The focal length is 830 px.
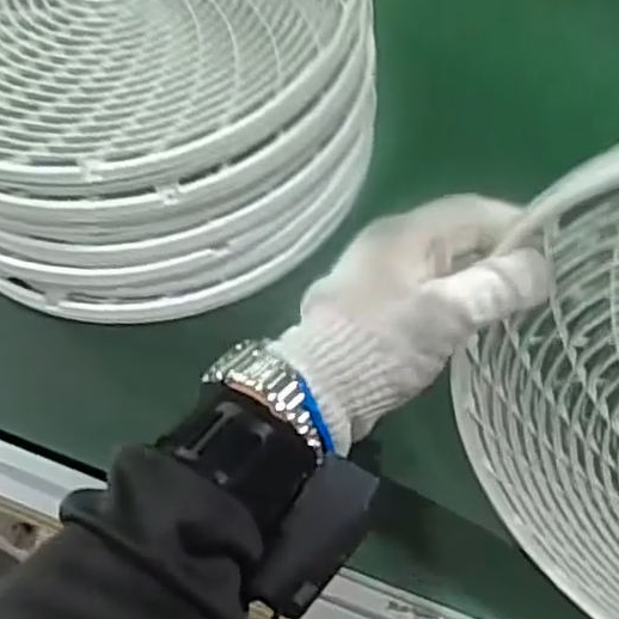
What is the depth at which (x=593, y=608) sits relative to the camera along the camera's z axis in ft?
1.685

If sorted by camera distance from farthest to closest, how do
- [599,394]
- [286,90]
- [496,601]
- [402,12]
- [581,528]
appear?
[402,12]
[286,90]
[496,601]
[581,528]
[599,394]

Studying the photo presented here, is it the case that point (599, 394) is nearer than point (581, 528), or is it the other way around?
point (599, 394)

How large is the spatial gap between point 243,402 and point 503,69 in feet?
2.136

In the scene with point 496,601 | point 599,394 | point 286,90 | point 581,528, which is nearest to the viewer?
point 599,394

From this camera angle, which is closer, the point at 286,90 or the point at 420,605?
the point at 420,605

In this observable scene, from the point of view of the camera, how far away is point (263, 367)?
1.241ft

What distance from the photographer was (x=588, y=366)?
40.3 centimetres

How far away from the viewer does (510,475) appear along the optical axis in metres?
0.488

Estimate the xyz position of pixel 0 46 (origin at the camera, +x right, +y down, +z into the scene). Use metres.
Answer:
(-0.234, -0.196, 0.699)

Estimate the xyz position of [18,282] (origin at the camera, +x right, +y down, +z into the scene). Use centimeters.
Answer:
(-24.5, -1.8, 73.7)

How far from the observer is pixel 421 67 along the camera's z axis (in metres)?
0.904

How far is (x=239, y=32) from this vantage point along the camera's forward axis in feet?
2.220

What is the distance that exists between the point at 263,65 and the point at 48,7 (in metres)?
0.186

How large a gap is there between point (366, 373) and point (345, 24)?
395mm

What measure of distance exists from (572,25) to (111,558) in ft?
2.508

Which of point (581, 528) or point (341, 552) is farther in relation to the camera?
point (581, 528)

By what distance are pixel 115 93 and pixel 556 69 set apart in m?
0.474

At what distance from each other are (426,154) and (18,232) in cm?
44.7

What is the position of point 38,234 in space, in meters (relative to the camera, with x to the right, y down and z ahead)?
(-0.204, -0.052, 0.665)

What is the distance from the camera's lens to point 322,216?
29.16 inches

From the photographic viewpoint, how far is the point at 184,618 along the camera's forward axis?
0.317 metres

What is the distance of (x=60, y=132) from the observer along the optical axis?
2.115 ft
